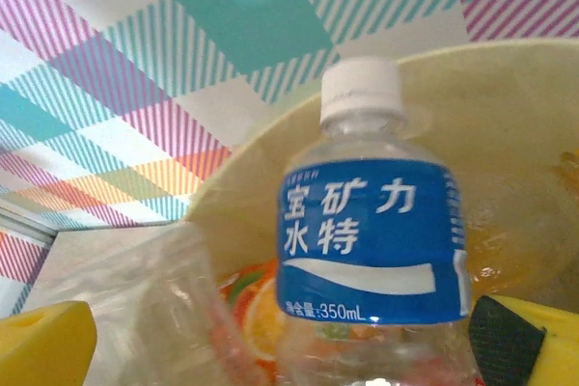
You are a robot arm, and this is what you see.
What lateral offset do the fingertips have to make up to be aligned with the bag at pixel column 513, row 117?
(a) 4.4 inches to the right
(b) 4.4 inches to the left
a
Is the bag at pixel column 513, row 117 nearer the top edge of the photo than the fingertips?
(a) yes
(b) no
a
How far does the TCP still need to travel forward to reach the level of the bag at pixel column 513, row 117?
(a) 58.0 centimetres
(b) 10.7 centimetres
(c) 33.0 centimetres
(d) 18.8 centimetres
b
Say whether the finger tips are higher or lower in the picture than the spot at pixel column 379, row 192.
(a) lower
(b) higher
a
